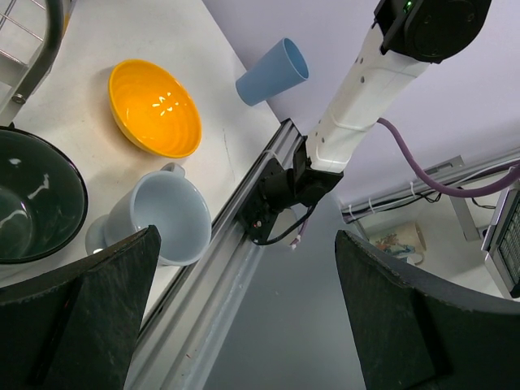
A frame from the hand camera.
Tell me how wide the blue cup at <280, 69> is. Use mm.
~70 millimetres.
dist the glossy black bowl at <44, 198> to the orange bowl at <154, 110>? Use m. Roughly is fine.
~0.20 metres.
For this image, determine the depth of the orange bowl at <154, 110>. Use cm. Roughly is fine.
~41 centimetres.
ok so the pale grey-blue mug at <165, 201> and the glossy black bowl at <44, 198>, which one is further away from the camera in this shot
The pale grey-blue mug.
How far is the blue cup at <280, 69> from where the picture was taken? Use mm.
~570 millimetres.
